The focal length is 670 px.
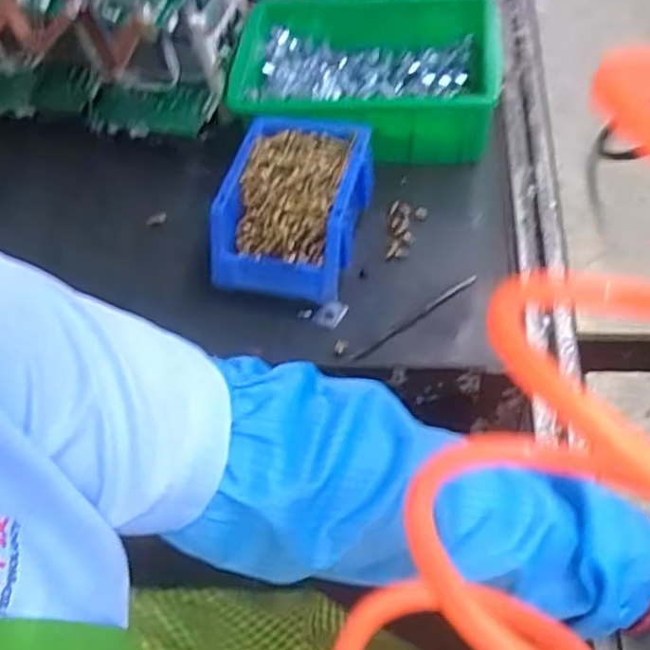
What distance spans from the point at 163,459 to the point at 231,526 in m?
0.050

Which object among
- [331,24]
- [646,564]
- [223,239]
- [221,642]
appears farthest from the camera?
[331,24]

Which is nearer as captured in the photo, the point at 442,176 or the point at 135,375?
the point at 135,375

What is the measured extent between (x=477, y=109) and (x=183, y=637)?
49.4cm

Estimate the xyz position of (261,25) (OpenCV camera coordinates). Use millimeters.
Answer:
(-62, -305, 736)

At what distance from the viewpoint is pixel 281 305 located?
0.569m

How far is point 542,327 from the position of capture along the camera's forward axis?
0.553m

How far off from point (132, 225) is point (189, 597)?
349mm

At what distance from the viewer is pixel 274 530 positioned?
0.303 meters

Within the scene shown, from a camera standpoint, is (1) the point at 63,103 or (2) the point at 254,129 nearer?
(2) the point at 254,129

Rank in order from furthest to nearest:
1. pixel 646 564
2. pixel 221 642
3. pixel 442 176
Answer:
pixel 442 176
pixel 221 642
pixel 646 564

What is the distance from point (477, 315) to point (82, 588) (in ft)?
1.207

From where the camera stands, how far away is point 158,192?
0.678m

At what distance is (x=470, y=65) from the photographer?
699 mm

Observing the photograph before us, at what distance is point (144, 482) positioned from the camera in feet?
0.911

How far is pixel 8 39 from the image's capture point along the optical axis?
0.745 metres

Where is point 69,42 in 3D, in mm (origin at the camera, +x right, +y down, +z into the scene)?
(-250, -276, 720)

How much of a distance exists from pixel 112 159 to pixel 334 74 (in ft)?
0.791

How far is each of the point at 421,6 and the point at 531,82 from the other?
14.2 cm

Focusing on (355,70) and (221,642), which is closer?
(221,642)

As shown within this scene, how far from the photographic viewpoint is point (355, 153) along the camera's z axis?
0.584m

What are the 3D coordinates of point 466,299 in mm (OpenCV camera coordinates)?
(118, -19, 554)

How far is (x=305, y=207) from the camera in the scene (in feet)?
1.791
